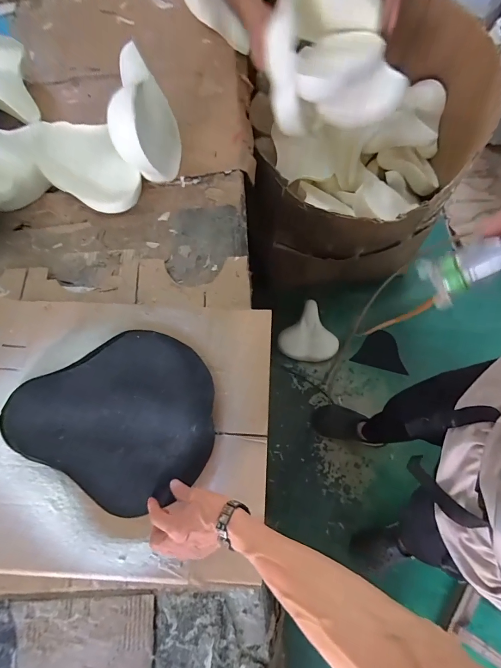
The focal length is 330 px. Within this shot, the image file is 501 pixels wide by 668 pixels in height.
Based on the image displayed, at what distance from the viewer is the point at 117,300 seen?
0.686 metres

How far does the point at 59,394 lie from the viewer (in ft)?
1.901

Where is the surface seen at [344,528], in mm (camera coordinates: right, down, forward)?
(340, 705, 1204)

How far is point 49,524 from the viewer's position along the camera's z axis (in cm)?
57.2

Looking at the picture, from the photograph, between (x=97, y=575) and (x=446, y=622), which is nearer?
(x=97, y=575)

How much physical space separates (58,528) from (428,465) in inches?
46.35

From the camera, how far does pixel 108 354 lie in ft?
1.933

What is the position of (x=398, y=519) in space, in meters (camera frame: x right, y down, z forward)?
(0.530, 0.666, 1.193)

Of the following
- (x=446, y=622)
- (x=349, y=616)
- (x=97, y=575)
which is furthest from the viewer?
(x=446, y=622)

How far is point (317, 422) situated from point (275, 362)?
0.975 feet

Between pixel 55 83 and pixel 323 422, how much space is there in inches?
55.78

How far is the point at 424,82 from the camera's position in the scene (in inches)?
46.39

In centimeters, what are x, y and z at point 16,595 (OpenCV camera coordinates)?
(-38.9, 43.6, 55.4)

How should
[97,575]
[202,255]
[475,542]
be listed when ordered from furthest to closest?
1. [202,255]
2. [97,575]
3. [475,542]

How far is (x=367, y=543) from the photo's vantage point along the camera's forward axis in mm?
1178

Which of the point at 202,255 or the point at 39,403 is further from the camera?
the point at 202,255

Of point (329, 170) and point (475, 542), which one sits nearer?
point (475, 542)

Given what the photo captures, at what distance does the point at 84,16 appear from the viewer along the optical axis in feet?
3.560

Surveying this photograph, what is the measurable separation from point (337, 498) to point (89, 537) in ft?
3.107

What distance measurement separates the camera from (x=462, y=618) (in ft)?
3.404

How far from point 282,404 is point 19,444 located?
94.3cm

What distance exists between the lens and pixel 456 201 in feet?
5.020

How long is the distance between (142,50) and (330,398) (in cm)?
141.4
